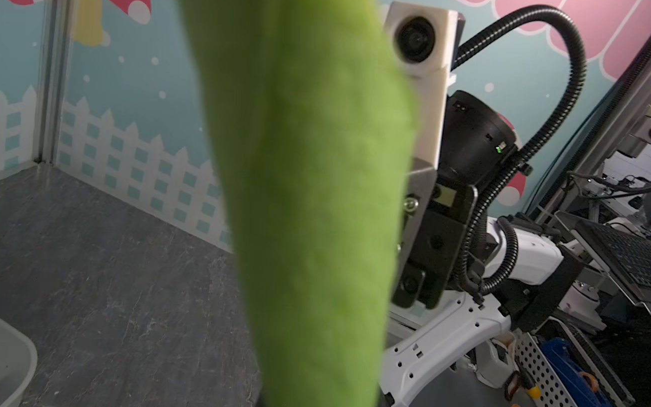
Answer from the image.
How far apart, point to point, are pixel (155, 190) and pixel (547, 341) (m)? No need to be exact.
The real-world distance between pixel (155, 190) and pixel (547, 341) is approximately 0.99 meters.
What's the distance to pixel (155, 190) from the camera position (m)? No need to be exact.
Pixel (155, 190) is at a depth of 0.78 meters.
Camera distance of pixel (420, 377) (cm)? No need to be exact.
The depth of pixel (420, 377) is 47 centimeters.
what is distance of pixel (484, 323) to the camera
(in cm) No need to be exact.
The distance from the camera to pixel (484, 323) is 48 centimeters.
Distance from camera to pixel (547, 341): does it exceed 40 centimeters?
Yes
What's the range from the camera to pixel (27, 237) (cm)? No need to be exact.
The range from the camera to pixel (27, 237) is 59 centimeters.
